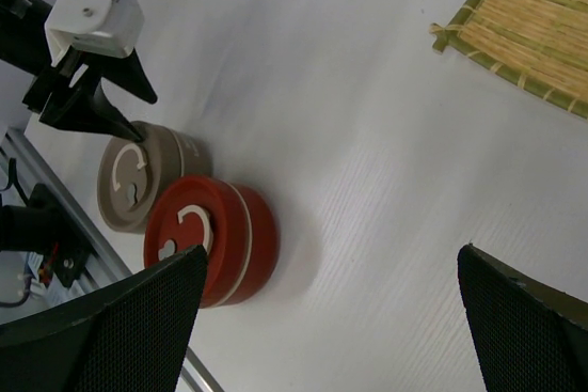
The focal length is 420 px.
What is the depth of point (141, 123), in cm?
43.1
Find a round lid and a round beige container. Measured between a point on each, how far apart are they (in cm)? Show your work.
Round lid: at (201, 209), depth ~ 35.3 cm
Round beige container: at (137, 172), depth ~ 41.4 cm
Gap across the image ~ 9.1 cm
Depth gap = 41.4 - 35.3 = 6.1 cm
Distance = sqrt(gap across the image**2 + depth gap**2) = sqrt(9.1**2 + 6.1**2) = 11.0 cm
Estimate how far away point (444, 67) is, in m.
0.32
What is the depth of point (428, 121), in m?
0.32
